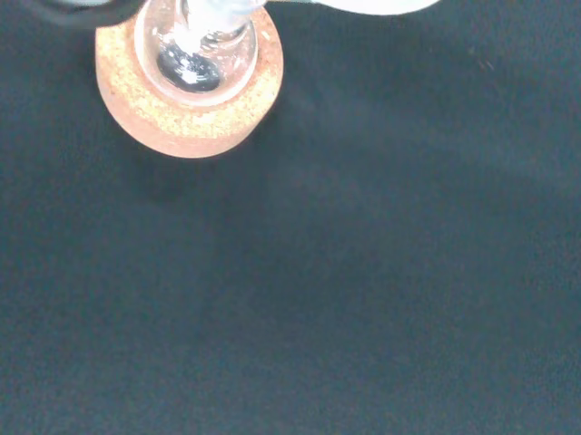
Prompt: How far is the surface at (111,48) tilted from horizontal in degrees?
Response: 10 deg

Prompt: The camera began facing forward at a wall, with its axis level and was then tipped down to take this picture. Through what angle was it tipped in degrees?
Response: 69 deg

